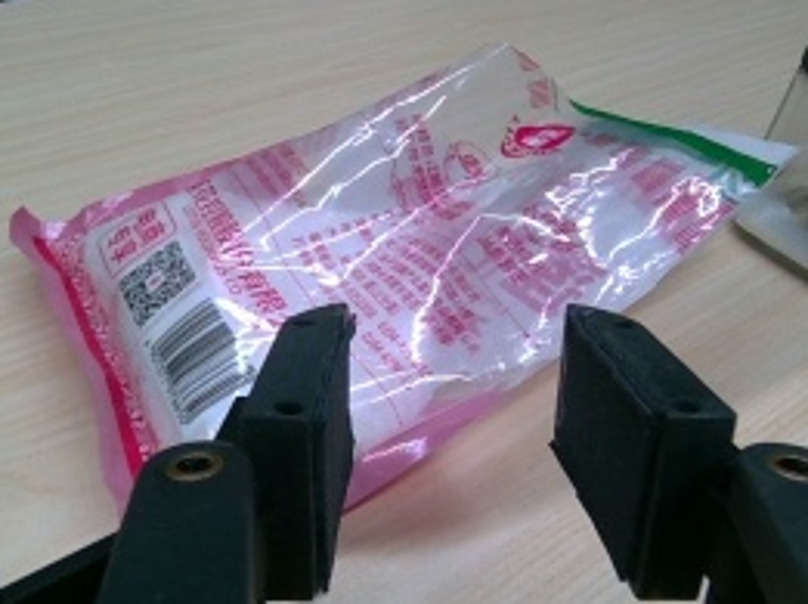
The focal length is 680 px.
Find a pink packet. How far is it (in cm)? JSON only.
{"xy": [376, 271], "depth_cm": 19.3}
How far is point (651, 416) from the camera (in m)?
0.079
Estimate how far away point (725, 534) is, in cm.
7.5
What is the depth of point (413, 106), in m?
0.217
